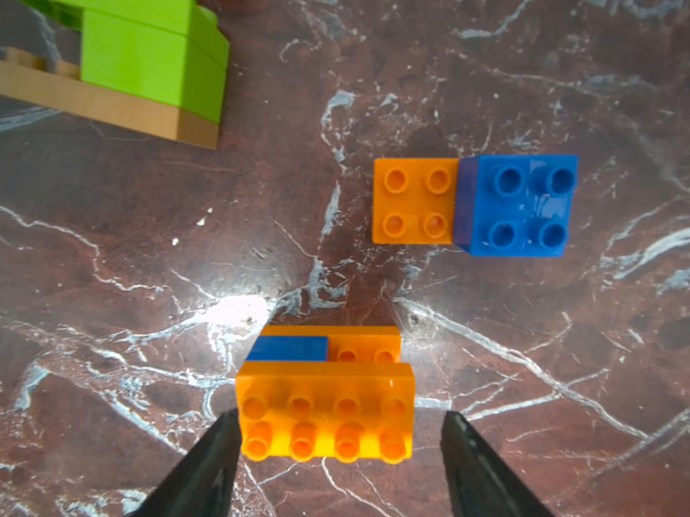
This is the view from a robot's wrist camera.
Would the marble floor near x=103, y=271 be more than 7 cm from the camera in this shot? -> Yes.
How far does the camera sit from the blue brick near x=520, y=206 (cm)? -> 10.2 cm.
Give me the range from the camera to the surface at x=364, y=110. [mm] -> 122 mm.
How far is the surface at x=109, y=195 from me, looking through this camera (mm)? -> 131 mm.
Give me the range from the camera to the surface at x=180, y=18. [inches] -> 3.5 in.
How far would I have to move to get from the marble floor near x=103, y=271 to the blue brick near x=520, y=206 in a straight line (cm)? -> 17.7 cm.
